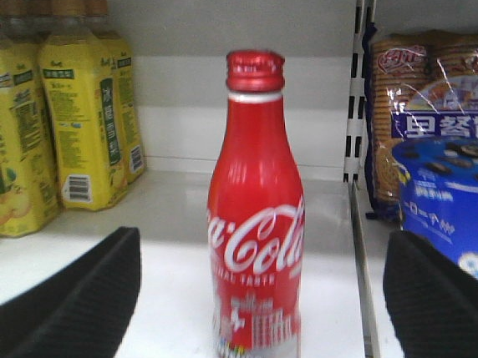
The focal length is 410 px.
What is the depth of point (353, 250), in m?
0.374
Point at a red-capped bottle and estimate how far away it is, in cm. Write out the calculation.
Position in the image: (255, 198)
Edge pixels: (208, 209), (303, 209)
Apparent size = 303 − 208 = 95 px
Real size ≈ 4.9 cm
Distance from the camera = focal length × real size / apparent size = 410 × 4.9 / 95 = 21.1 cm
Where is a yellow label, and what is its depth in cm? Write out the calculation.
Position in the image: (75, 68)
Edge pixels: (72, 43), (95, 209)
Apparent size = √((95 − 72)² + (209 − 43)²) = 168 px
Real size ≈ 17.1 cm
Distance from the camera = focal length × real size / apparent size = 410 × 17.1 / 168 = 41.7 cm
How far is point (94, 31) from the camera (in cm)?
44.1
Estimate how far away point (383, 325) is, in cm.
28.5
